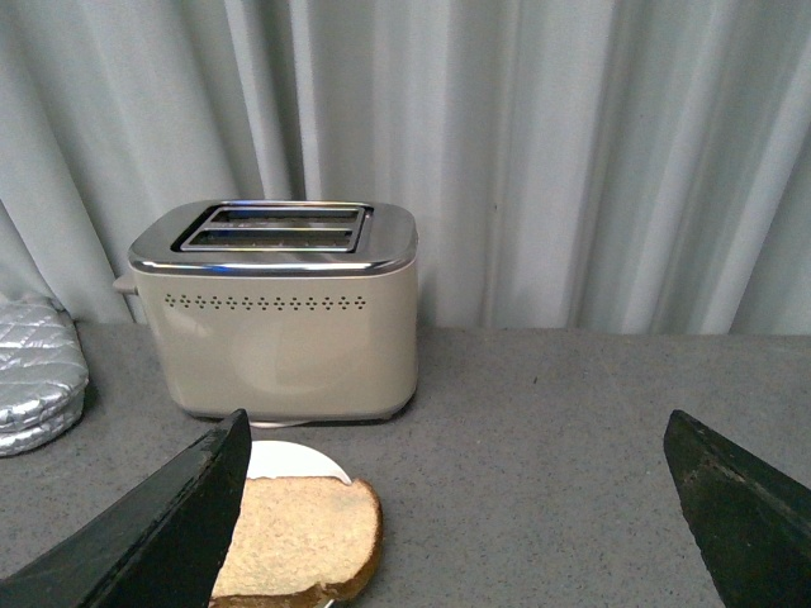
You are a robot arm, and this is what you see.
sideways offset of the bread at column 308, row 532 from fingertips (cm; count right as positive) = -8.1
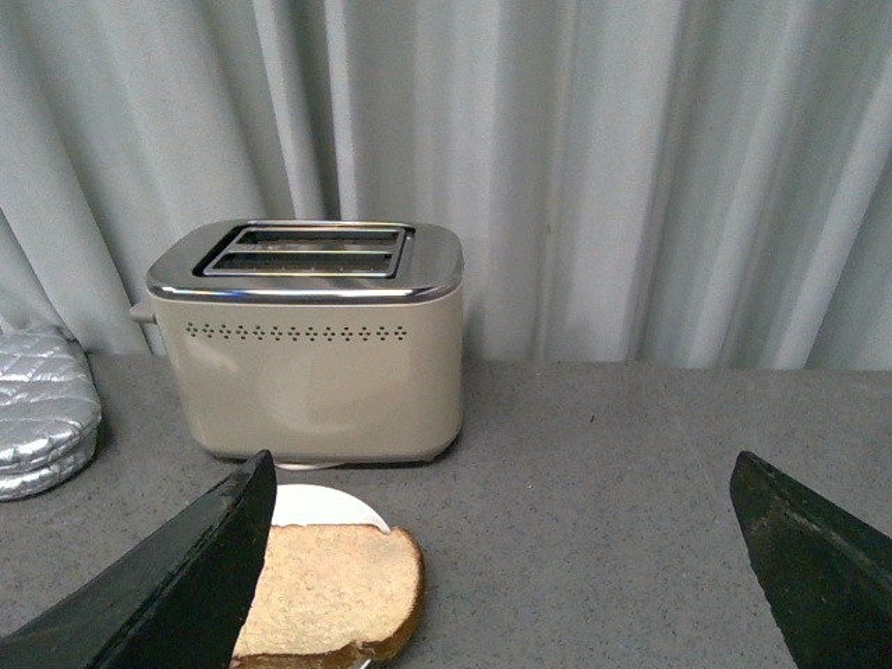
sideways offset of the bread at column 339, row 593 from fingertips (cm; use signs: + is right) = -8.0
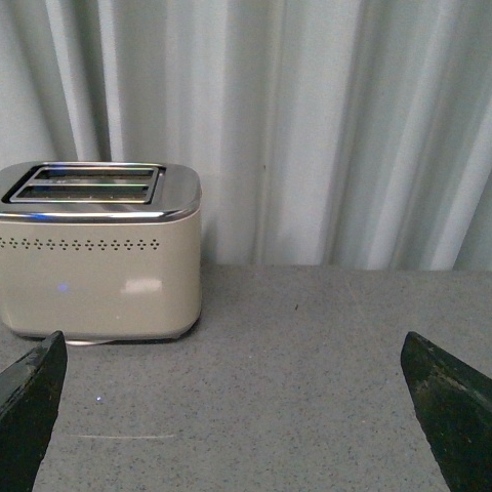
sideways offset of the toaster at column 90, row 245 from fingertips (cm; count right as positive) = -11.3
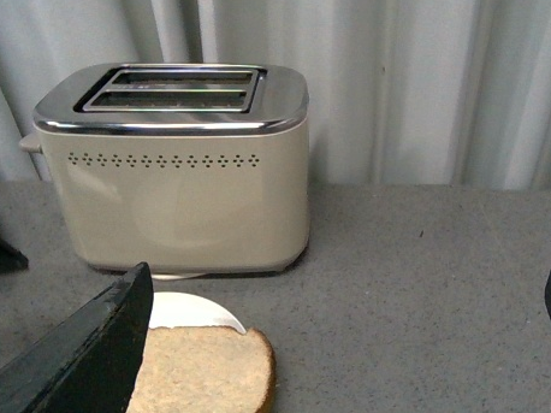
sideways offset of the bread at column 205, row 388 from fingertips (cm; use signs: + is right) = -8.1
